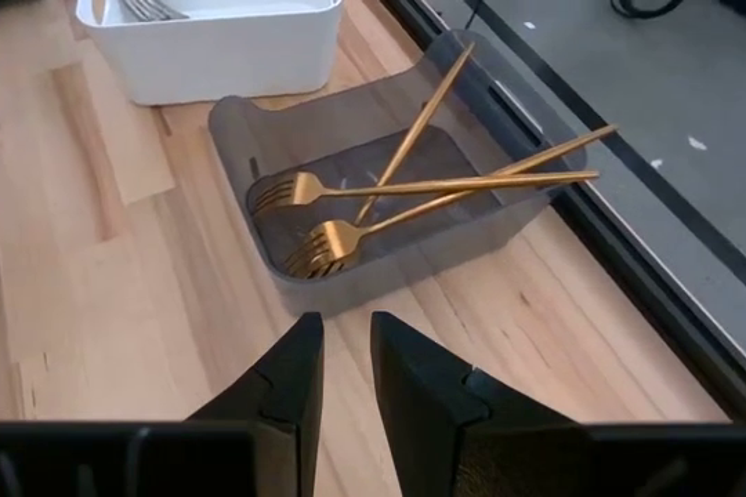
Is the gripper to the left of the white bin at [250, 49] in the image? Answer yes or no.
No.
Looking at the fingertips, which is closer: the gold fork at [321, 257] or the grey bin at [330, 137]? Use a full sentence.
Out of the gold fork at [321, 257] and the grey bin at [330, 137], the TCP is closer to the gold fork.
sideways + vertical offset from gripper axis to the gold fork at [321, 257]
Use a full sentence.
To center the gold fork at [321, 257] on the tool axis, the gripper moves 0.2 in to the left and 1.9 in down.
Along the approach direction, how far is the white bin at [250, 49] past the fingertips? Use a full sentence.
The forward offset of the white bin at [250, 49] from the gripper's fingertips along the approach axis is 10.7 in.
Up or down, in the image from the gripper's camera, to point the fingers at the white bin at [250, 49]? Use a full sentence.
The gripper, to aim squarely at the white bin at [250, 49], must move in the image up.
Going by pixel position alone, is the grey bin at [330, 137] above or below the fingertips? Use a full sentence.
The grey bin at [330, 137] appears above the fingertips in the photo.
